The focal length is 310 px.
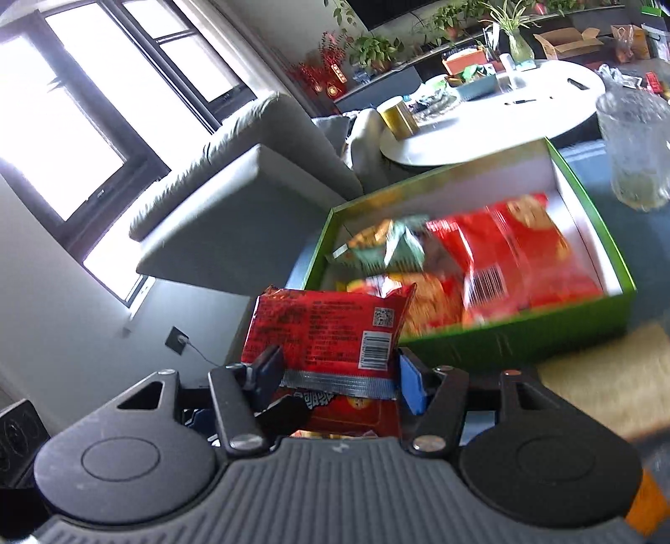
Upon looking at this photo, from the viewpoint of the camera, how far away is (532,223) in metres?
0.20

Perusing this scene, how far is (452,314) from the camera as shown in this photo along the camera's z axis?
230mm

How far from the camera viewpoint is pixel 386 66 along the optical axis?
1.83 m

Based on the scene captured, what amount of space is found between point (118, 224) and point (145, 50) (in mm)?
1209

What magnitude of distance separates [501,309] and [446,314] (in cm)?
4.8

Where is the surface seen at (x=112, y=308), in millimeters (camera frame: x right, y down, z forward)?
(-783, 104, 868)

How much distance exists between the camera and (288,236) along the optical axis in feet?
2.20

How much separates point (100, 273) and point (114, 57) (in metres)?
1.29

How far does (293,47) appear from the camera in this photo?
1.92 meters

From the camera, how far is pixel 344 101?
205.1 cm

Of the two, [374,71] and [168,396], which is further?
[374,71]

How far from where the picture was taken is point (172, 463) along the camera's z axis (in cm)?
4.6

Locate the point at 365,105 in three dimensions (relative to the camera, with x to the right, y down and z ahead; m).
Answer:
(0.196, -1.270, 2.037)

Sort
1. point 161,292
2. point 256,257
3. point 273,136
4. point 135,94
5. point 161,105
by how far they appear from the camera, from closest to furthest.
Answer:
point 273,136 < point 256,257 < point 161,292 < point 135,94 < point 161,105

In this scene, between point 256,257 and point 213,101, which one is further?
point 213,101

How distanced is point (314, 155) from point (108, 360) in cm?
90.7

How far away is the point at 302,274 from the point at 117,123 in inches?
52.45

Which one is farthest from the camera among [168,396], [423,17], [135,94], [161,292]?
[423,17]

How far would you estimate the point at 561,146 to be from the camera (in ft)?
1.54

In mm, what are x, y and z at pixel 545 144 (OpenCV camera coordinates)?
(210, -136, 244)

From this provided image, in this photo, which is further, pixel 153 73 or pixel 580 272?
pixel 153 73

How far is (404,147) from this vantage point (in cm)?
80.7

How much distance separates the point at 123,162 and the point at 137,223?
72.5cm
